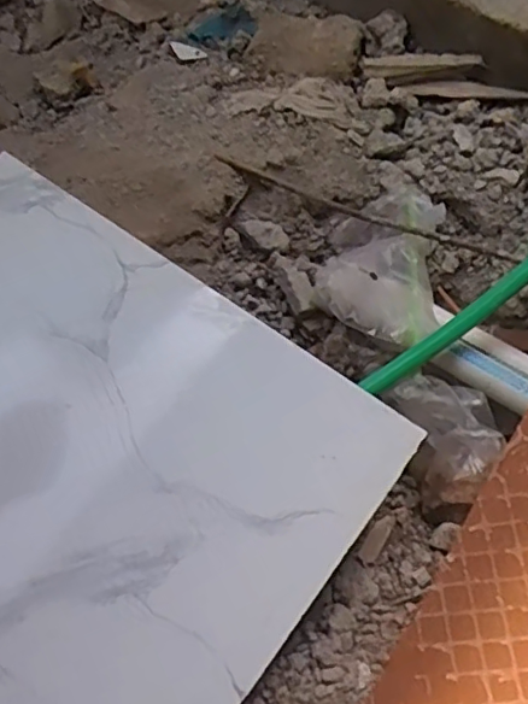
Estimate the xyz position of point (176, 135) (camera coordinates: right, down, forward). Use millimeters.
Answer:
(-96, -236, 757)

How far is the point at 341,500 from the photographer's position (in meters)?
0.546

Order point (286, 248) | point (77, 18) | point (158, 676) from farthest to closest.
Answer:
1. point (77, 18)
2. point (286, 248)
3. point (158, 676)

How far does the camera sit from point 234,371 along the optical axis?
1.973 feet

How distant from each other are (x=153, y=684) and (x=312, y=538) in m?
0.161

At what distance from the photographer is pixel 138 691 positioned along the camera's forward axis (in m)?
0.510

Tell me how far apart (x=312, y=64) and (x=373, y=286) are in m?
0.291

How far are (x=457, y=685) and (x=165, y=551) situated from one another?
0.793 ft

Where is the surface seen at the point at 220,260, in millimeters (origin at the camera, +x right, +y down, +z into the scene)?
(-47, -97, 740)

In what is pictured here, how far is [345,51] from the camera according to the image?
799mm

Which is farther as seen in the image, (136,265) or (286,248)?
(286,248)

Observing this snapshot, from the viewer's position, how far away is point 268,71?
2.609ft

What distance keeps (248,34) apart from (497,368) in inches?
19.28

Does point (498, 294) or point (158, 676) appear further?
point (498, 294)

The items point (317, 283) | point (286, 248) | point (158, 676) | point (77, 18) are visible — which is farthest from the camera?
point (77, 18)

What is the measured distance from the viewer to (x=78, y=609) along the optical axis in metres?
0.530

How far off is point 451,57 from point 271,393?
45.1cm

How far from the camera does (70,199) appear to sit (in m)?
0.647

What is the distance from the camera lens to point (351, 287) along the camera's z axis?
67.3cm

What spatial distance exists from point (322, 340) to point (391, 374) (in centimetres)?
11.0

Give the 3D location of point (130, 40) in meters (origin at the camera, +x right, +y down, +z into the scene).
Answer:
(-0.164, -0.382, 0.849)

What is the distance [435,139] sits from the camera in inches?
30.36

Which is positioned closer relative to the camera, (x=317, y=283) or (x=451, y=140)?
(x=317, y=283)
